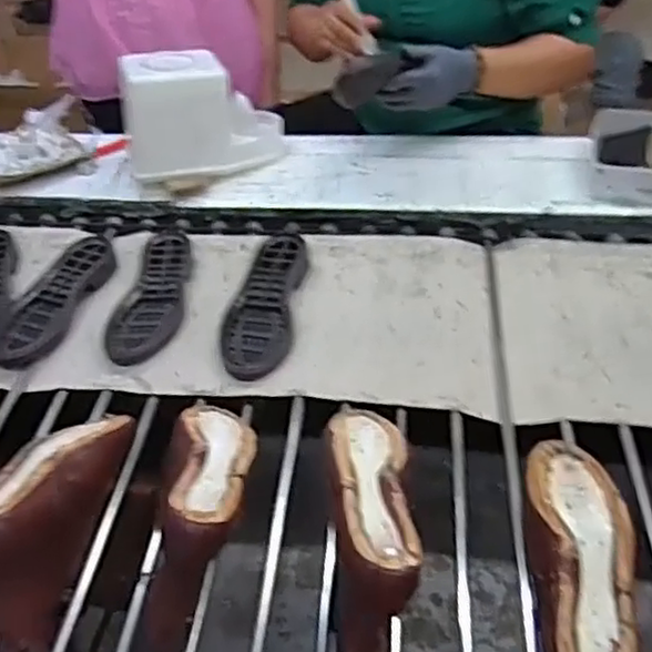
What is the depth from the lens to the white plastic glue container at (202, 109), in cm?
120.1
